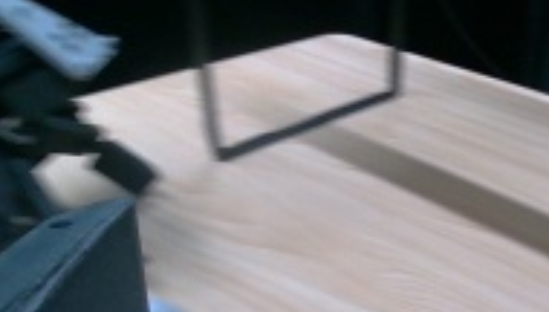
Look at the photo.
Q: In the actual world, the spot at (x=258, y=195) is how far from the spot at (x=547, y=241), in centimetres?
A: Close to 14.7cm.
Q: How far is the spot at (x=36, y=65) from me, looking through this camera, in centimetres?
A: 32.0cm, roughly.
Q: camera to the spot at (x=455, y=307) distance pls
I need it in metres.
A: 0.238m, roughly.
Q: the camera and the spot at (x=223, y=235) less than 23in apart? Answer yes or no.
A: Yes
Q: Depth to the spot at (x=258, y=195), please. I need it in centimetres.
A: Depth: 33.2cm.
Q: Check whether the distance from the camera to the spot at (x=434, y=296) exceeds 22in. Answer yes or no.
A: No
